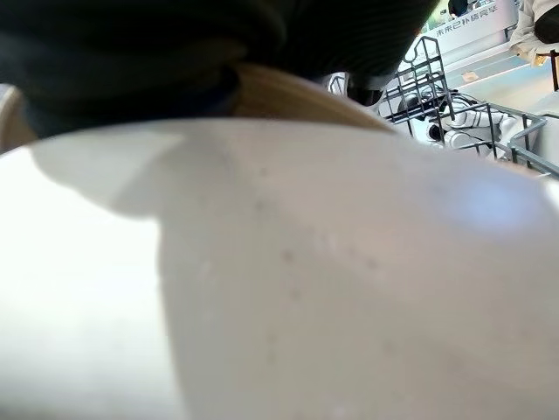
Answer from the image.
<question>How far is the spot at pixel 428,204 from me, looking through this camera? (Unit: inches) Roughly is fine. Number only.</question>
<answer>3</answer>
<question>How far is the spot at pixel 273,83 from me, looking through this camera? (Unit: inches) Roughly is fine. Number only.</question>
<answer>3</answer>
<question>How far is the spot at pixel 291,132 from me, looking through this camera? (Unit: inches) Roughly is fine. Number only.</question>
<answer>3</answer>
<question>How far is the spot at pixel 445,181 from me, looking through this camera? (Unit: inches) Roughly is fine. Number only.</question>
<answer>3</answer>
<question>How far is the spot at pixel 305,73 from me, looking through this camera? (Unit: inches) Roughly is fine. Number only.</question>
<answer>4</answer>
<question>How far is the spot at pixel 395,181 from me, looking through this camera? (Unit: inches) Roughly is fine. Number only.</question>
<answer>3</answer>
